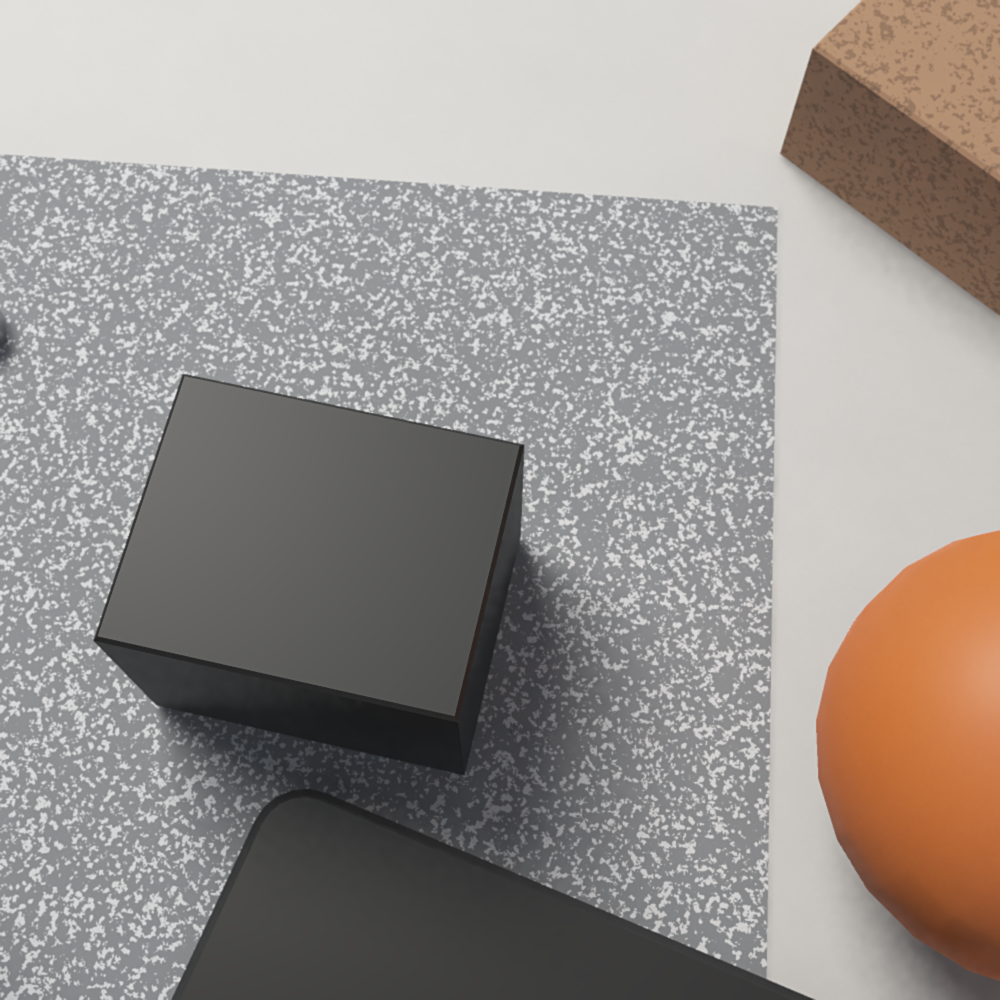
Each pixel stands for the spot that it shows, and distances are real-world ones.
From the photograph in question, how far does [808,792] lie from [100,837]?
0.14 m

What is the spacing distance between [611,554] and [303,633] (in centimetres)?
8.5

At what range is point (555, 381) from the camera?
0.33 m

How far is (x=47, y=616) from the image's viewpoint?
12.35 inches

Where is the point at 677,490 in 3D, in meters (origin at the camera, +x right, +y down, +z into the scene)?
(0.039, -0.002, 0.324)

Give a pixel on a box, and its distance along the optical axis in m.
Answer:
[318, 572], 0.262 m

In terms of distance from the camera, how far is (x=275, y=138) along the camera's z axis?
0.36 meters

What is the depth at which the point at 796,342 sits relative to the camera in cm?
33.8

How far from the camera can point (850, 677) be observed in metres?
0.26

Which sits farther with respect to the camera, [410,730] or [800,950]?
[800,950]

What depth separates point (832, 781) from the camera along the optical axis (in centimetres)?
26.0

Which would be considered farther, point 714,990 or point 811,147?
point 811,147

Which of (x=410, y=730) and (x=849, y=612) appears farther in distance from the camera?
(x=849, y=612)

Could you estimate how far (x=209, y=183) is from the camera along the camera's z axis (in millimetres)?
352

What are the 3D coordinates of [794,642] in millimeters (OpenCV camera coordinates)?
(63, 30, 312)

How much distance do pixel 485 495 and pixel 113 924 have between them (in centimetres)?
11.5

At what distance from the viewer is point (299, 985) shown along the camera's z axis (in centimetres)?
27.9

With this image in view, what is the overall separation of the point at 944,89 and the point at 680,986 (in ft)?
0.63
